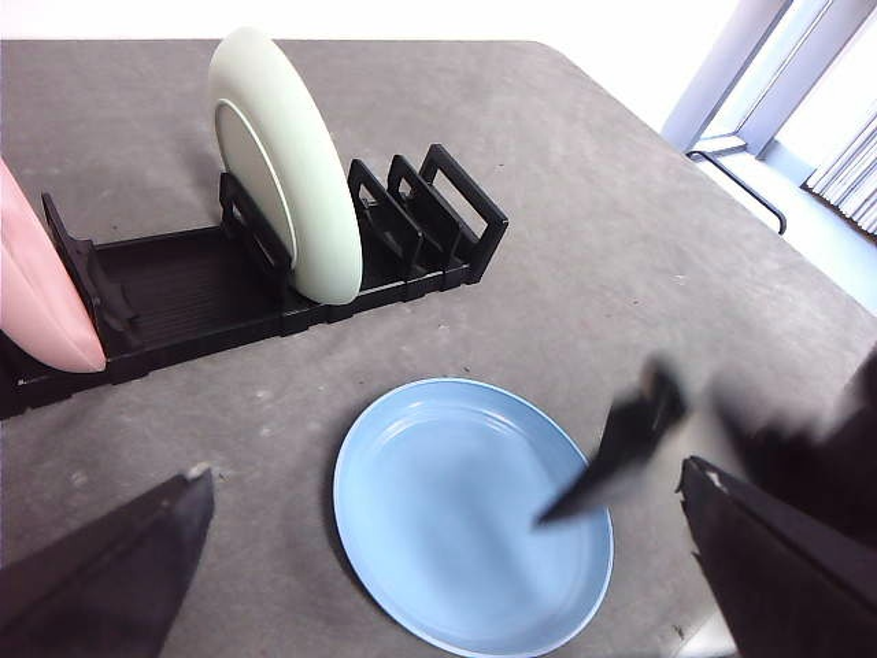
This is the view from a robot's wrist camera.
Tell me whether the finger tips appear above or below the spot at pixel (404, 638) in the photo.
above
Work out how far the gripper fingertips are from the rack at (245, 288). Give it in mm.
417 mm
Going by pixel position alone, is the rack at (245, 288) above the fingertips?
yes
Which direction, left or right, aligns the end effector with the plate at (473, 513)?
right
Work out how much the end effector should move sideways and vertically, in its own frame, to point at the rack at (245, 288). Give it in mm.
165 mm left and 74 mm down
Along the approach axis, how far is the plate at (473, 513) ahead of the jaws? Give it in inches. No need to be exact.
10 in
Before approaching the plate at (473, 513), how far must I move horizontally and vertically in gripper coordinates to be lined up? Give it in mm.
16 mm right and 201 mm down
